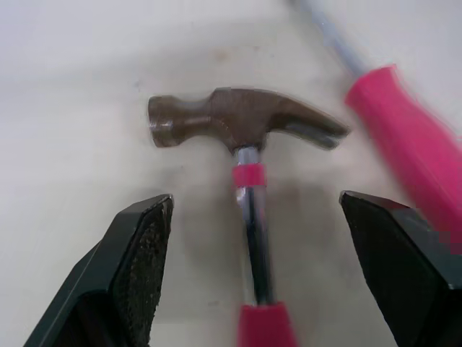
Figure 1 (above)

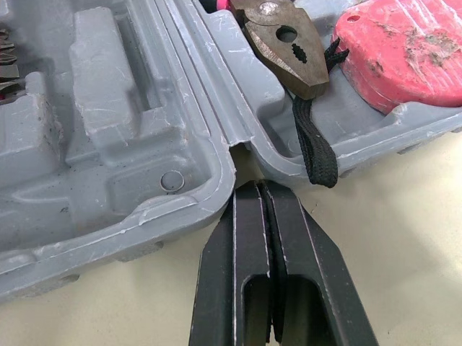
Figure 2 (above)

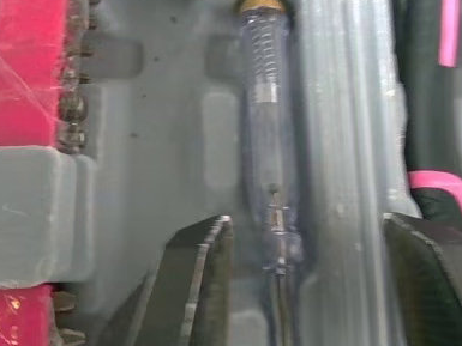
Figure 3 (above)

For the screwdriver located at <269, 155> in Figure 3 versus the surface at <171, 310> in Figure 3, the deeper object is the screwdriver located at <269, 155> in Figure 3.
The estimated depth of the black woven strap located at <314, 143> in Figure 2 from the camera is 3.4 inches.
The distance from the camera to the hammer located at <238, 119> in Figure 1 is 4.1 inches.
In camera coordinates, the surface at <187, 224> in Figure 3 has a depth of 4.5 inches.
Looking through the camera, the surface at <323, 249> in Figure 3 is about 4.2 inches away.
